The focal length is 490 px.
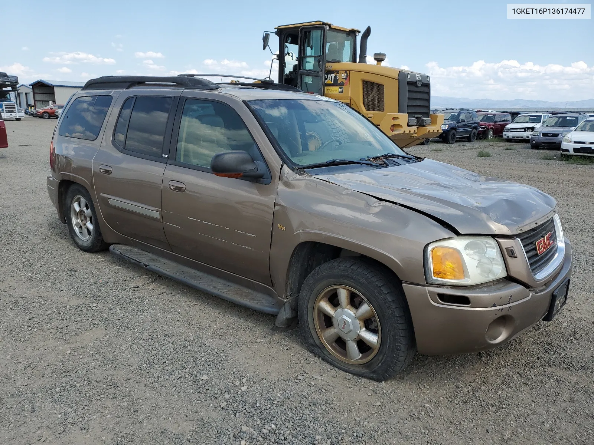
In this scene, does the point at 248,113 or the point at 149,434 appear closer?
the point at 149,434

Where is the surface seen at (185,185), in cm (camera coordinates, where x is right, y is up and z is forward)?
(-89, 29, 389)

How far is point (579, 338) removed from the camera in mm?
3635

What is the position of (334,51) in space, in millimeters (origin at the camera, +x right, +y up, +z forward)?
(914, 4148, 11906)

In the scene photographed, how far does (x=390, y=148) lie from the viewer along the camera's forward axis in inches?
171

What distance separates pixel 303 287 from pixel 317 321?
242 mm

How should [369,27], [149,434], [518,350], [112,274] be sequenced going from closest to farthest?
[149,434]
[518,350]
[112,274]
[369,27]

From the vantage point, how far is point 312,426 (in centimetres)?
266

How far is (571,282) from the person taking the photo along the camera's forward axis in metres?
4.70

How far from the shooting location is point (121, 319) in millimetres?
3900

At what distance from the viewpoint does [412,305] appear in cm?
276

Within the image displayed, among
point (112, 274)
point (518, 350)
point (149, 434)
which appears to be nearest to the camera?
point (149, 434)

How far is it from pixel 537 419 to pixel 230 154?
2.42 meters

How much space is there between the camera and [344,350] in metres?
3.20

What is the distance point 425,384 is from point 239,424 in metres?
1.20

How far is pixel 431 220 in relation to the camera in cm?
276

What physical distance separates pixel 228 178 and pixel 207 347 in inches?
48.3

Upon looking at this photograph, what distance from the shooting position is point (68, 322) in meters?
3.82

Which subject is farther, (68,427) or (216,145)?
(216,145)

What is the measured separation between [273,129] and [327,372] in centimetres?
176

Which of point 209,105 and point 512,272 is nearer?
point 512,272

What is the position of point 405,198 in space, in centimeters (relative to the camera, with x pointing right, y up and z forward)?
(66, 15, 297)

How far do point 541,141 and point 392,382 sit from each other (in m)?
20.8
